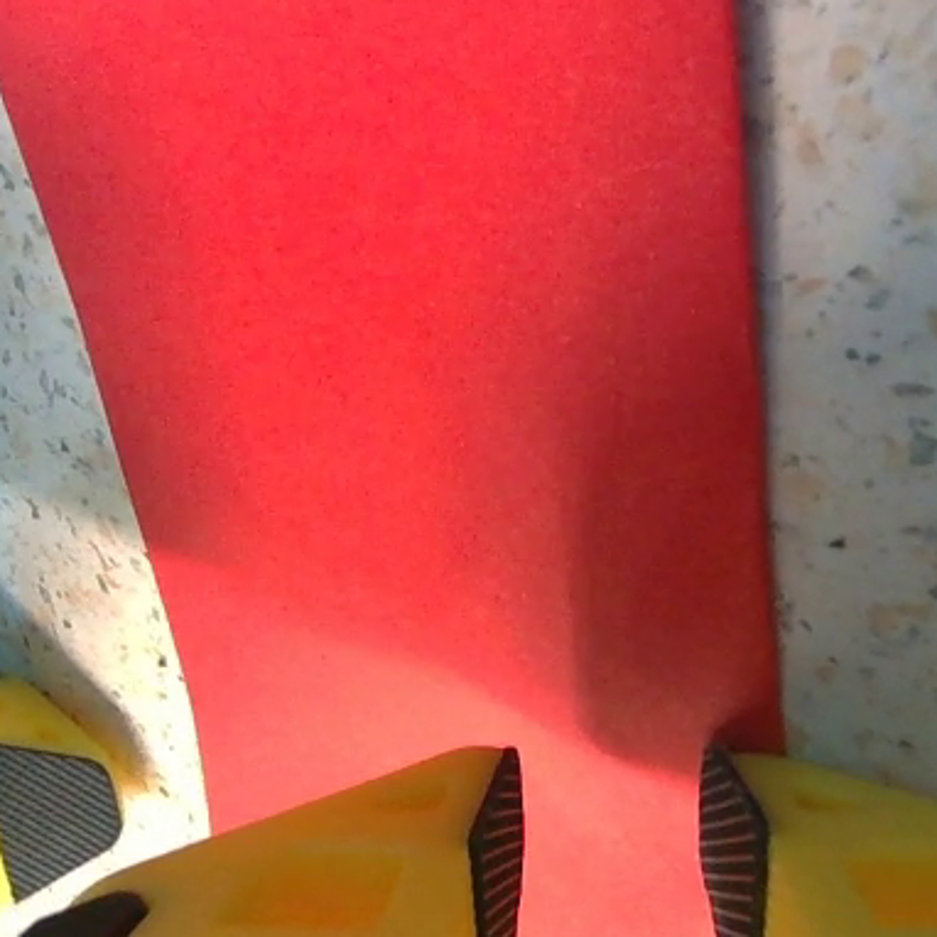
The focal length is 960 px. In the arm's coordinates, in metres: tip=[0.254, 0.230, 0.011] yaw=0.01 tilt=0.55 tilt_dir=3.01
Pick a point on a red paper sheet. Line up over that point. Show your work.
Red paper sheet: pixel (374, 109)
Spot straight below the gripper: (640, 767)
Gap right in the image ≈ -0.026 m
Gap up in the image ≈ 0.063 m
Image right, in the arm's axes = (cos(yaw), sin(yaw)) = (cos(0.01), sin(0.01)) = (1.000, 0.010)
Image up, in the arm's axes = (-sin(yaw), cos(yaw)) = (-0.010, 1.000)
Move = gap right * image right + gap up * image up = -0.026 * (1.000, 0.010) + 0.063 * (-0.010, 1.000) = (-0.027, 0.063) m
Goal = tip + move = (0.254, 0.230) + (-0.027, 0.063) = (0.227, 0.293) m
Length of the move = sqrt((-0.027)^2 + 0.063^2) = 0.069 m
Lined up before the move (within 0.02 m)? 0.069 >= 0.02, so no
